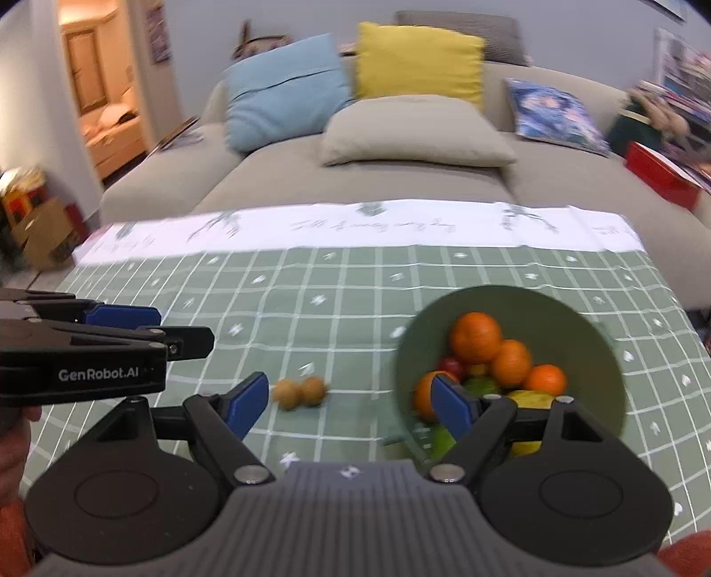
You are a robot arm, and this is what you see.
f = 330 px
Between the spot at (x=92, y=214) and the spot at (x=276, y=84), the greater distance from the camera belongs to the spot at (x=92, y=214).
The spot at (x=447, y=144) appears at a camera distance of 65.1 cm.
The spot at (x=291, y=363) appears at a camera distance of 34.1 cm.
